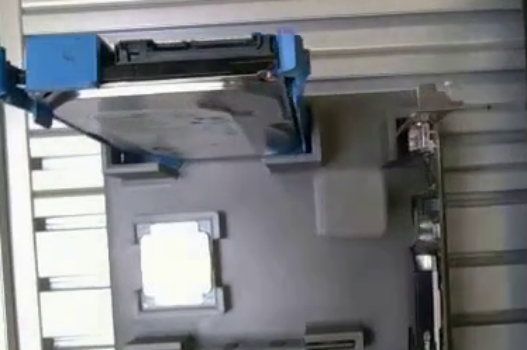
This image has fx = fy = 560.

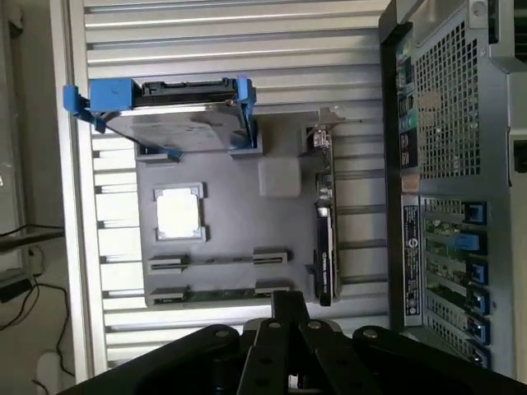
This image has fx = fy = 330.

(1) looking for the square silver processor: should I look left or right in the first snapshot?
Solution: left
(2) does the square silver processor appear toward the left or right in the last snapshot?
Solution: left
